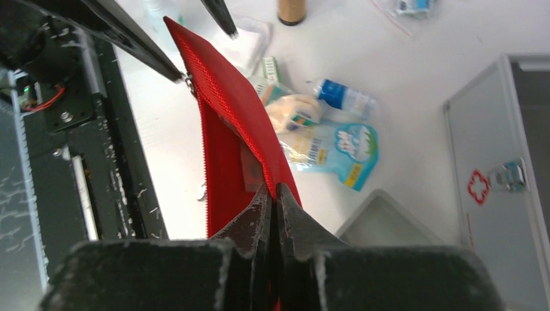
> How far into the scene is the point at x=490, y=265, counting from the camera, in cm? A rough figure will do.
Approximately 29cm.
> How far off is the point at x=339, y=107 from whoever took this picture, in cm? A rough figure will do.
Estimated at 38cm.
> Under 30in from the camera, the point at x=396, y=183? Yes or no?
Yes.
